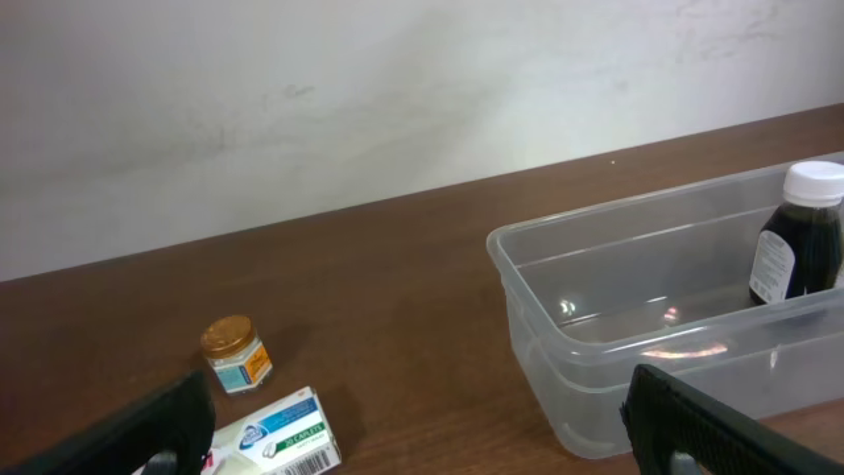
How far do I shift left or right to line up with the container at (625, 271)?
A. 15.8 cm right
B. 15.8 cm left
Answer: A
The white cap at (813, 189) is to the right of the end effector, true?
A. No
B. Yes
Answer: B
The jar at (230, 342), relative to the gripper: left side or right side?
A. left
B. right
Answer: A
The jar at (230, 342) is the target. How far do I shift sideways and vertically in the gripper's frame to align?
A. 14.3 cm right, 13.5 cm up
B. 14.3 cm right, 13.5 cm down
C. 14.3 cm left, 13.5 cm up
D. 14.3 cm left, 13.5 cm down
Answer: D
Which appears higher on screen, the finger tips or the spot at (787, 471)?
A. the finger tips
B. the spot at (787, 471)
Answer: A
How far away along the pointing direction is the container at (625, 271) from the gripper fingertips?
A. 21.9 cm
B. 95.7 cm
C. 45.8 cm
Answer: A
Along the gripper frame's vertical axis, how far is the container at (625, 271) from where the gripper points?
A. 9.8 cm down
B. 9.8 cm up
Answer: A
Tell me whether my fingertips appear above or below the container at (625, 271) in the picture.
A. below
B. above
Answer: A
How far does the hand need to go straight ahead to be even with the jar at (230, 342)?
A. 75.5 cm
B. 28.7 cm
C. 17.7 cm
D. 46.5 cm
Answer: C
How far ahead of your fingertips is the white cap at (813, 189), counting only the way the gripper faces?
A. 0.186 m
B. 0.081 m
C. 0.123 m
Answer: A
